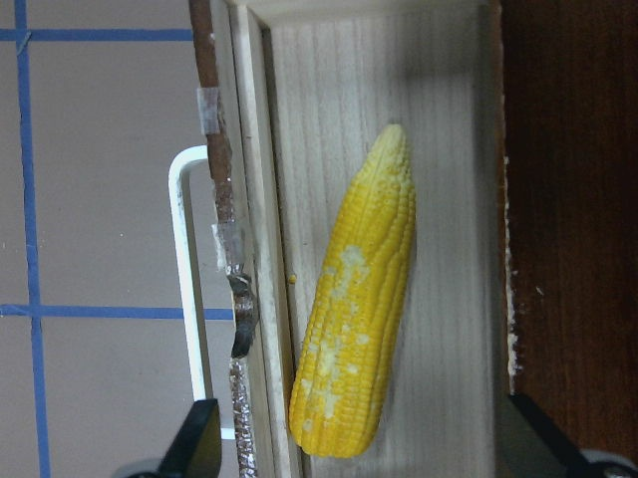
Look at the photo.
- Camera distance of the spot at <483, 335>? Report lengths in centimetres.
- 29.3 cm
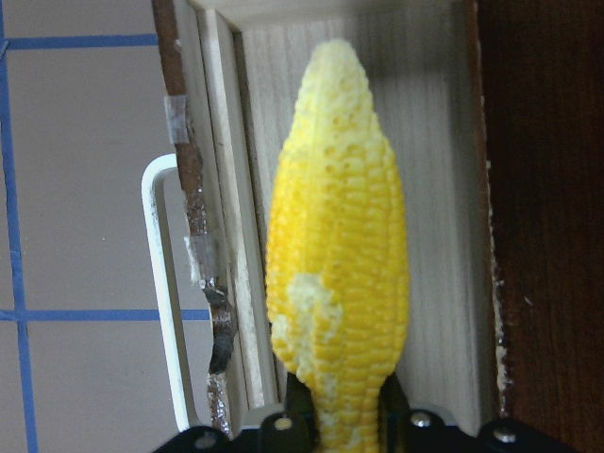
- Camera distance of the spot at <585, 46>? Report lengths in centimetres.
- 16.5 cm
